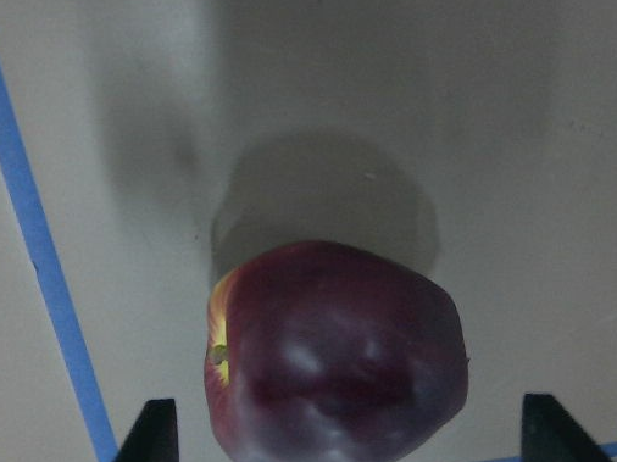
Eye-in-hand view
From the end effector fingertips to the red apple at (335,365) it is 1.3cm.
